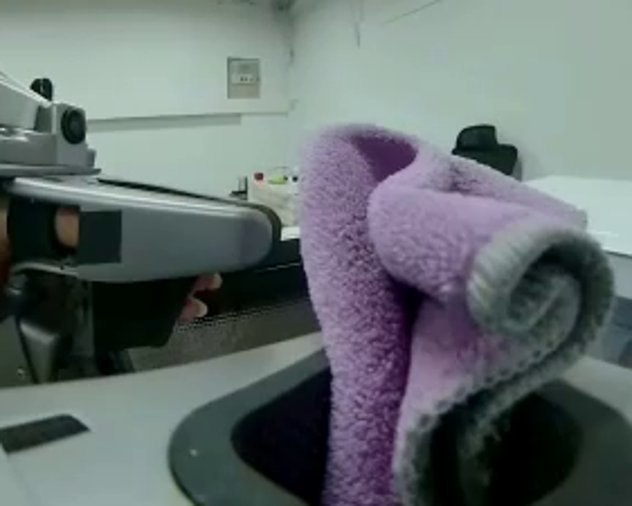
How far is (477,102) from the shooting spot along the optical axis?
196.6 centimetres

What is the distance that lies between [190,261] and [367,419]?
0.09 meters

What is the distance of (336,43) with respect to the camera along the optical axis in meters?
3.38

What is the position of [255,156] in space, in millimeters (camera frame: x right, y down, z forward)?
(-886, -1314, 4783)

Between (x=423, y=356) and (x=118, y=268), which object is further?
(x=118, y=268)

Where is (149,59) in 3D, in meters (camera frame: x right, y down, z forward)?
(-2.165, -2.185, 3.759)

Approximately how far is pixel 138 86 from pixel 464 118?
380.9 centimetres

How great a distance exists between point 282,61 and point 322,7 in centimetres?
116.1

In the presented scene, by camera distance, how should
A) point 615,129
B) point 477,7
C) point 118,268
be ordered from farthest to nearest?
point 477,7 > point 615,129 > point 118,268

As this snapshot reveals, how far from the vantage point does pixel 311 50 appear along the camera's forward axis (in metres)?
3.91

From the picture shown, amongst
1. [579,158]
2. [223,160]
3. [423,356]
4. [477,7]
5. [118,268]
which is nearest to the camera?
[423,356]

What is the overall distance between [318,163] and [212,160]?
4778 millimetres

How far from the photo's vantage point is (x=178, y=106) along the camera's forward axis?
4.11 meters

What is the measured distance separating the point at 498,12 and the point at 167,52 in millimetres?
3887

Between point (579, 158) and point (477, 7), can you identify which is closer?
point (579, 158)

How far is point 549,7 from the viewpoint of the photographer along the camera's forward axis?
1296 millimetres

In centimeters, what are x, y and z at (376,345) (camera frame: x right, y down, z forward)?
(1.3, 2.1, 7.9)

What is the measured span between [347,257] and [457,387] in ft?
0.14

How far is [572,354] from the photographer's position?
56mm

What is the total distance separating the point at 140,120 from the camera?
3977 millimetres

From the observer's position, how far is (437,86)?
2250 millimetres

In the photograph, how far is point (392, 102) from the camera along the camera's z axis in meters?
2.77

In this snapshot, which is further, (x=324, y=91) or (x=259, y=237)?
(x=324, y=91)
